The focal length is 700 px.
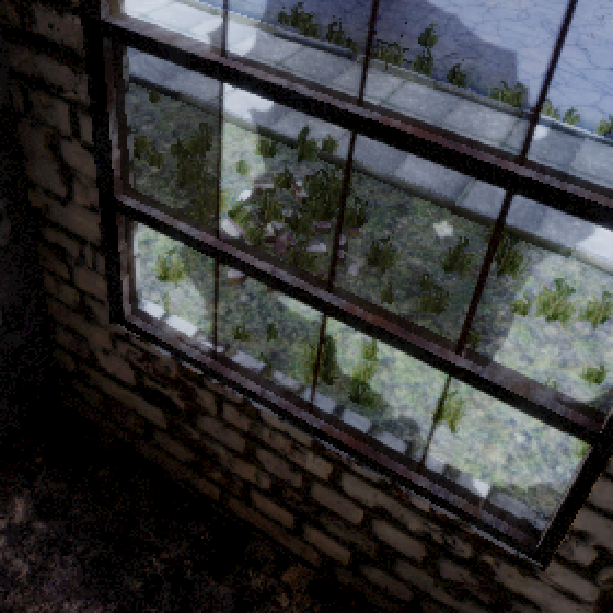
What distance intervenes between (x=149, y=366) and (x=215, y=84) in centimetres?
707

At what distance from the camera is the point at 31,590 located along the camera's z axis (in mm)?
4882

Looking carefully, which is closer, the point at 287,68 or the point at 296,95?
the point at 296,95

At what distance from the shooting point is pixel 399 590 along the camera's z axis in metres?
4.69

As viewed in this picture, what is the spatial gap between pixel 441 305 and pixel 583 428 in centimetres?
437

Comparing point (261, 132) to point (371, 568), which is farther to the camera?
point (261, 132)

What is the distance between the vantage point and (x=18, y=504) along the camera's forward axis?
519 cm

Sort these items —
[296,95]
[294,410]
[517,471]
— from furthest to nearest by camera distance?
[517,471] → [294,410] → [296,95]

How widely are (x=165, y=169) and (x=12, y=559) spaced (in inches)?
206

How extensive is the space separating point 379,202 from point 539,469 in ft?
12.6

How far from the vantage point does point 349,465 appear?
165 inches

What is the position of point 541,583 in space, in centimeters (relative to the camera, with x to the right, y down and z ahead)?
(121, 137, 390)

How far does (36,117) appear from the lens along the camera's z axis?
3.82 metres

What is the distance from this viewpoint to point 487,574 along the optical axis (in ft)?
13.5

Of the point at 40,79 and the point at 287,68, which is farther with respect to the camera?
the point at 287,68

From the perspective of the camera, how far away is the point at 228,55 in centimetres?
301

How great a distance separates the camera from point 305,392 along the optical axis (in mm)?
4457

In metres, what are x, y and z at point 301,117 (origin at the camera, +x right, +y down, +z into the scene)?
(-0.09, -2.88, 10.22)

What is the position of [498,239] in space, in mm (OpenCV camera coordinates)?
(2315, -848, 8422)

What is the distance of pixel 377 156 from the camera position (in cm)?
965

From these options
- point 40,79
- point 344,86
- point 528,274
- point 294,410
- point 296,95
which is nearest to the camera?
point 296,95

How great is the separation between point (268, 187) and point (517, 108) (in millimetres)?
4668

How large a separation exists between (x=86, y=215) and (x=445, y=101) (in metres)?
8.23
